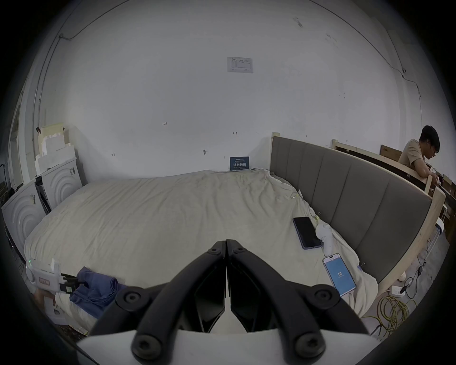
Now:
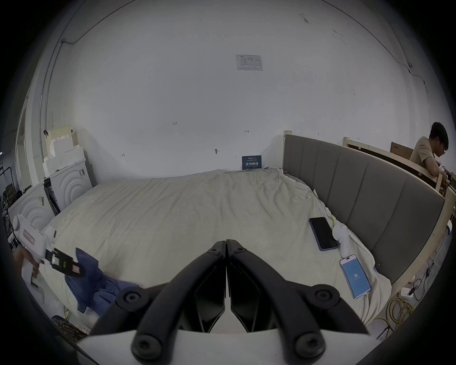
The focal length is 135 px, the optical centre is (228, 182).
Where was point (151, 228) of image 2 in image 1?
[139, 226]
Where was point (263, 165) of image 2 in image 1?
[250, 166]
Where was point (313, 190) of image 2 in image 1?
[298, 191]
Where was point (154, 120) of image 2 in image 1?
[144, 120]
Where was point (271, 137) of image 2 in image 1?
[258, 138]
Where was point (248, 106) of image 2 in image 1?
[237, 107]
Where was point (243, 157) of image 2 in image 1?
[231, 158]
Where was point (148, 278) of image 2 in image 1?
[137, 277]
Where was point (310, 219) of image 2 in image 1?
[294, 219]
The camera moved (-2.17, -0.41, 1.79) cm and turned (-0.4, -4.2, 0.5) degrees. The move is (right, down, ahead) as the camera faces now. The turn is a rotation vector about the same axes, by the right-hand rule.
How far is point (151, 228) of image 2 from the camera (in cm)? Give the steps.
Same point in image 1: (139, 226)
Lens distortion: too large to triangulate
Depth ≈ 51.9 cm
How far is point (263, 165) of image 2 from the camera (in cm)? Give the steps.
Same point in image 1: (250, 166)
Lens distortion: small
Without the rotation = (250, 166) rotated by (0.4, 4.2, -0.5) degrees = (260, 165)
Disparity in x = 260 − 263 = -3 px, too small to triangulate
Depth ≈ 122.0 cm
